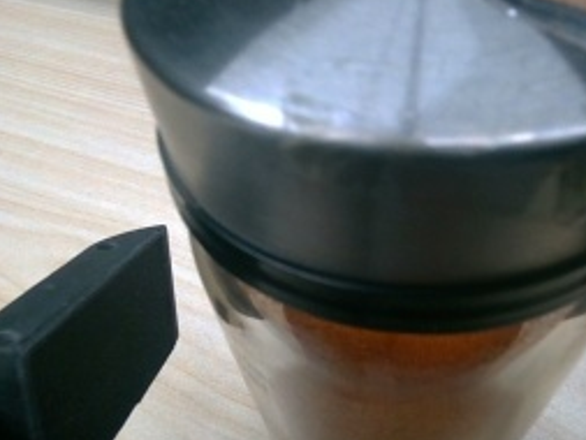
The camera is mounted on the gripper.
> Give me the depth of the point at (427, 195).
3.9cm
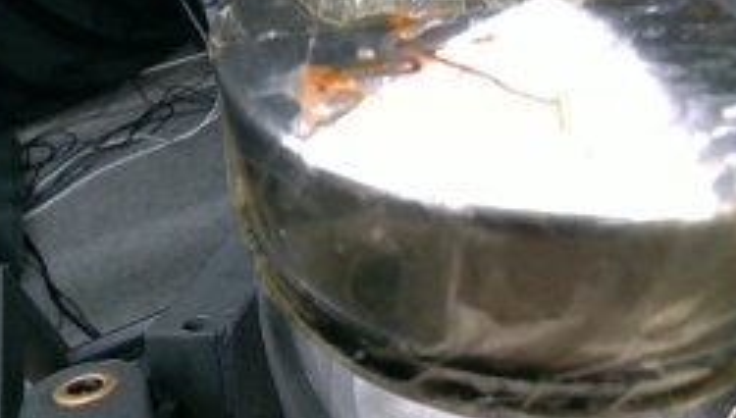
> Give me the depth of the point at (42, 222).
178.7cm
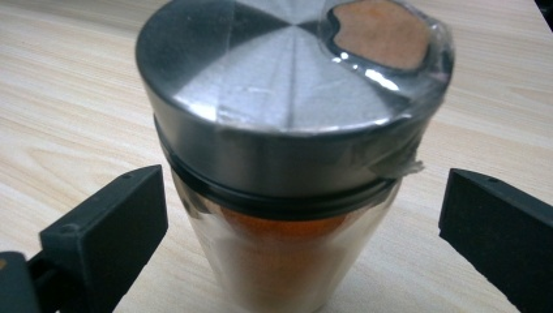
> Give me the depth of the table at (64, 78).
26.8cm
